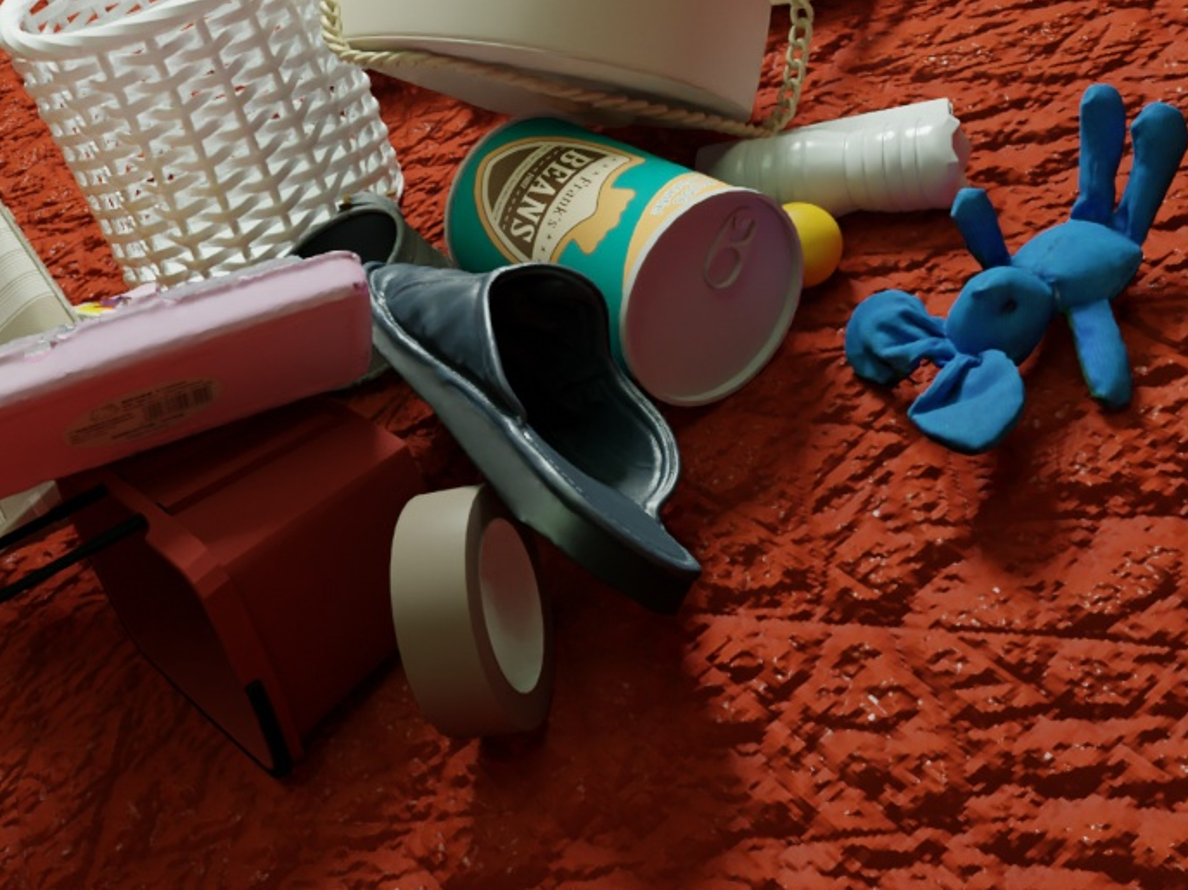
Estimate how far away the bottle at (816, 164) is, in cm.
77.0
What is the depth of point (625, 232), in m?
0.70
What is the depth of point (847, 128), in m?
0.81
